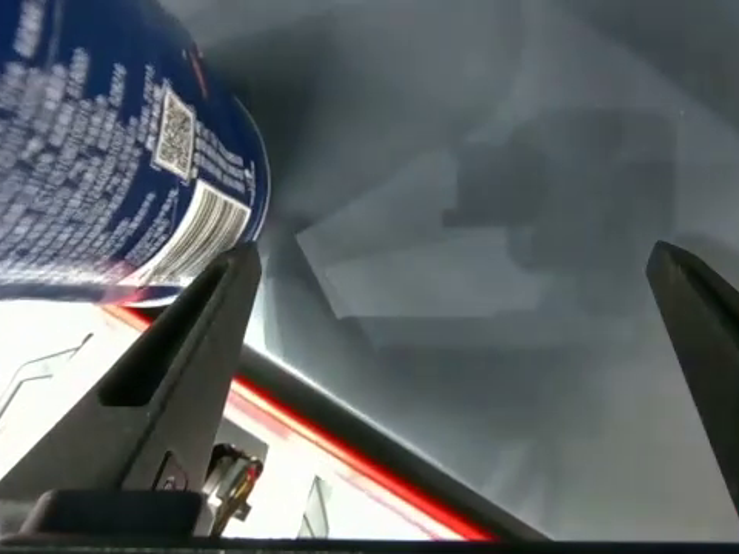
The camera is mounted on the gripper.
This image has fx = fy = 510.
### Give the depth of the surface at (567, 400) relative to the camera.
It's roughly 5.8 inches from the lens.

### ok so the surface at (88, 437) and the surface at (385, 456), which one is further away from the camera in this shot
The surface at (385, 456) is more distant.

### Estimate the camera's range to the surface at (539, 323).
Depth: 5.9 inches.

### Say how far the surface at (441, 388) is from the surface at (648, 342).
2.6 inches or so.

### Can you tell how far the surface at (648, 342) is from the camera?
It's about 5.8 inches away.

